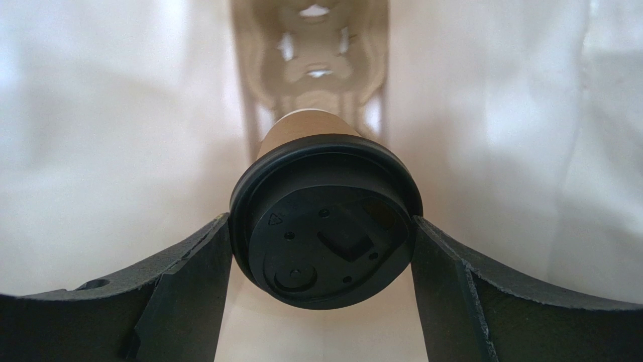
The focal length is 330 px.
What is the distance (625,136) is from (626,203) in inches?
2.18

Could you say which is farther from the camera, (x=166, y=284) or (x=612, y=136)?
(x=612, y=136)

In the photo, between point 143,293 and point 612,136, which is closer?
point 143,293

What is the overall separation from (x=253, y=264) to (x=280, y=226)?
0.071 feet

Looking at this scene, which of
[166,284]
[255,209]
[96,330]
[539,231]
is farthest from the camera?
[539,231]

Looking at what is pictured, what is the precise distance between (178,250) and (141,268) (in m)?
0.015

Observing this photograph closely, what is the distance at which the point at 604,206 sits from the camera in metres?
0.269

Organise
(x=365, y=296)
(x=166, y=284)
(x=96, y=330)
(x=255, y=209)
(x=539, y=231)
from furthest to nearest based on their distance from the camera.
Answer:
(x=539, y=231) → (x=365, y=296) → (x=255, y=209) → (x=166, y=284) → (x=96, y=330)

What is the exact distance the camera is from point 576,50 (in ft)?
0.800

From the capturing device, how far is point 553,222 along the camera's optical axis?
288 mm

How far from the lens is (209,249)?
0.111m

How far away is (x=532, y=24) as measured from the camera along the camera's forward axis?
0.812 feet

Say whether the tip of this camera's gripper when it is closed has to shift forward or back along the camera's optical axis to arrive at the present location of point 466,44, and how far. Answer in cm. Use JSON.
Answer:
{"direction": "forward", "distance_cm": 11.5}

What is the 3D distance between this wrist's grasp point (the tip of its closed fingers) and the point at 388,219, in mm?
32

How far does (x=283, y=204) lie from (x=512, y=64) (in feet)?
0.787

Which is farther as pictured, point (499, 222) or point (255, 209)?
point (499, 222)

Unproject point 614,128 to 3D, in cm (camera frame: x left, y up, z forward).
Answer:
(-22.3, 4.3, 25.0)

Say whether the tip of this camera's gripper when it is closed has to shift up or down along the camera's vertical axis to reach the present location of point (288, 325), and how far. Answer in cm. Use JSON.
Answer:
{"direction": "down", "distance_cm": 12.8}

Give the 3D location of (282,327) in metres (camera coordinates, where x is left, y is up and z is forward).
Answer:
(0.045, -0.149, 0.338)

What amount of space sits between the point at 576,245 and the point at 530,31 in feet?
0.613

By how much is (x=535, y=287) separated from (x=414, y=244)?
0.224ft

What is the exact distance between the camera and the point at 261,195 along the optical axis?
128mm

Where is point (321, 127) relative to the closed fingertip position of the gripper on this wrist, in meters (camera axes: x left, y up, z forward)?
(0.001, 0.048, 0.018)

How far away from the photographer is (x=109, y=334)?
6.1 centimetres

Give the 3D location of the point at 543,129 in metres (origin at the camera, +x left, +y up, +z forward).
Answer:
(-0.180, 0.045, 0.268)

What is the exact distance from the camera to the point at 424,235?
0.127 metres

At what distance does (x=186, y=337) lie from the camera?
9.4cm
